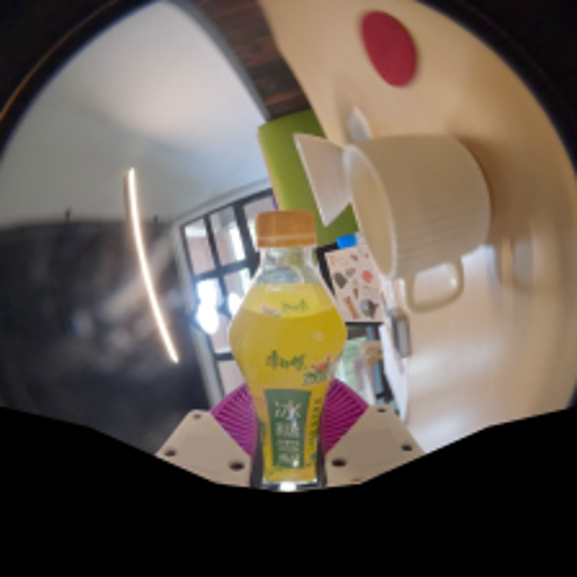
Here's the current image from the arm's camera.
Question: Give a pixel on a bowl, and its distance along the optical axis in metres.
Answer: This image doesn't seem to have a bowl in it.

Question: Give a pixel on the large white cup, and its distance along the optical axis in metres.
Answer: <426, 199>, 0.085 meters

